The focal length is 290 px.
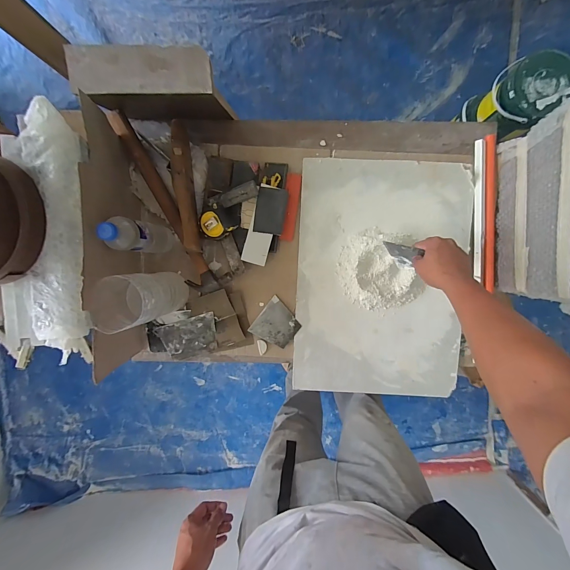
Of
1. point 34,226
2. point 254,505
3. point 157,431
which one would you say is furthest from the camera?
point 157,431

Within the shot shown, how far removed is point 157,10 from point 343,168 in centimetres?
114.5

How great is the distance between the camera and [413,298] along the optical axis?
2.280 ft

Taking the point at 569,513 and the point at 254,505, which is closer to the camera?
the point at 569,513

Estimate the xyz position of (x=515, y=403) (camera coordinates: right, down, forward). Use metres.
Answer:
(0.251, 0.128, 0.308)

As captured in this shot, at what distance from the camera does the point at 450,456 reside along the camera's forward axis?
1.272 metres

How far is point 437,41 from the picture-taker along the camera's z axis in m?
1.138

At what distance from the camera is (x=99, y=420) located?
136.9 cm

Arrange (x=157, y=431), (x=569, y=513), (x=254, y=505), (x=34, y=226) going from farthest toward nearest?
(x=157, y=431) → (x=254, y=505) → (x=34, y=226) → (x=569, y=513)

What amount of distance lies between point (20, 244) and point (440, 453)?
1.589 meters

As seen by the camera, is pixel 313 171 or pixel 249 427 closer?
pixel 313 171

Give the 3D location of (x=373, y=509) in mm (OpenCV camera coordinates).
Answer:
(141, 355, 460)

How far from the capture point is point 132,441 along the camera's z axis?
1369 mm

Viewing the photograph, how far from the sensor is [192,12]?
1.153 metres

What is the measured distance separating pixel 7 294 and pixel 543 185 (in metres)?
0.996

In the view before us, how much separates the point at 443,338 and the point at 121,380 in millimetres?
1296

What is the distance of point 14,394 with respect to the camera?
140.2cm

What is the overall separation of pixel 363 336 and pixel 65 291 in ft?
2.002

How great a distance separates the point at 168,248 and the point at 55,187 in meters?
0.255

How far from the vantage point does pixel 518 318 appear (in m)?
0.362

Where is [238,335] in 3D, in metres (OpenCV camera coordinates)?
(-0.113, 0.124, 0.729)

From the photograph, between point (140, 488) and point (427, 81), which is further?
point (140, 488)

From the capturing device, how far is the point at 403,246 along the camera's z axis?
23.76 inches
